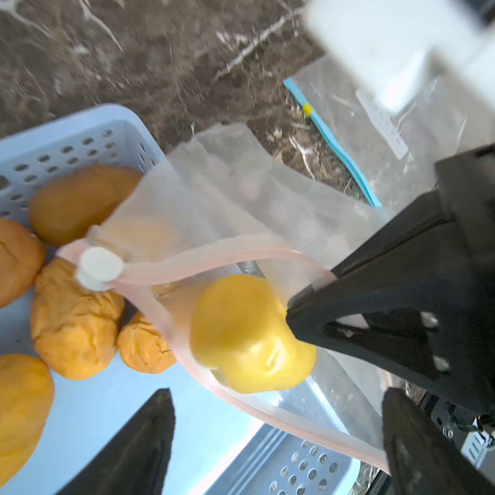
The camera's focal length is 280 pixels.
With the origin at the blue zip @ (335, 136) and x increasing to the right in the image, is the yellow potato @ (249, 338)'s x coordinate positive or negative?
negative
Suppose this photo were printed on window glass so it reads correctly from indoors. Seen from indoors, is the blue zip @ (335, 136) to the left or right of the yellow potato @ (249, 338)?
right
